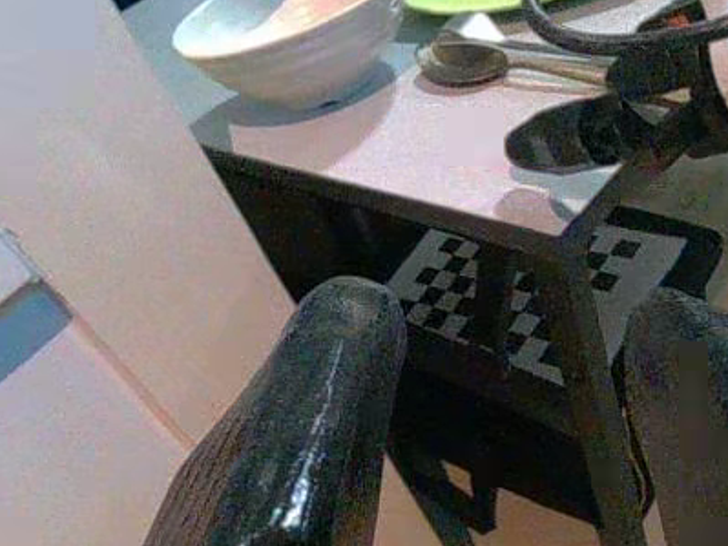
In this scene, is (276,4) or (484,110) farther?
(276,4)

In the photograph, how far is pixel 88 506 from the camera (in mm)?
378

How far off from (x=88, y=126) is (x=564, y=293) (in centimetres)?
21.2

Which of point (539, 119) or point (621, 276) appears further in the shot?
point (621, 276)

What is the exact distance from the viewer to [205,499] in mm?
64

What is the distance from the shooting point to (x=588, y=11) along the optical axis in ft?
1.424

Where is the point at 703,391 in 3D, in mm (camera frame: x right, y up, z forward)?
(35, -12, 73)

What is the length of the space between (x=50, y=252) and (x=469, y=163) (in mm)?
188

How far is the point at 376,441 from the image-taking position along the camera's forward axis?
0.085 metres

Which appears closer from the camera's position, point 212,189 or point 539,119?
point 539,119

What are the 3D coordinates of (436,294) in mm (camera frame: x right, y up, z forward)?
(93, -28, 927)

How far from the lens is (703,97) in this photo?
0.796ft

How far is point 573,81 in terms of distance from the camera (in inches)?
14.86

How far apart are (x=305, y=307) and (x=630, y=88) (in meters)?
0.210

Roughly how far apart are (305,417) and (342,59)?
0.372 metres

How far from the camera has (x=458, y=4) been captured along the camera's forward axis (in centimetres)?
47.9

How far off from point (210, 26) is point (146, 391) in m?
0.241

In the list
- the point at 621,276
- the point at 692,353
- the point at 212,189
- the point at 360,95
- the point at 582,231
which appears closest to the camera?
the point at 692,353

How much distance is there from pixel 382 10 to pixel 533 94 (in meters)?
0.097

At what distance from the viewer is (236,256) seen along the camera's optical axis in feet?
1.262

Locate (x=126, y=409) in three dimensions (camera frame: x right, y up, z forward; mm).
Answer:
(-113, -66, 376)

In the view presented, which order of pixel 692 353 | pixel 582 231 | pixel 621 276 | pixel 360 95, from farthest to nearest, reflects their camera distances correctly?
pixel 621 276 → pixel 360 95 → pixel 582 231 → pixel 692 353

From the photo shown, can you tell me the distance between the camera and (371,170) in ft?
1.256
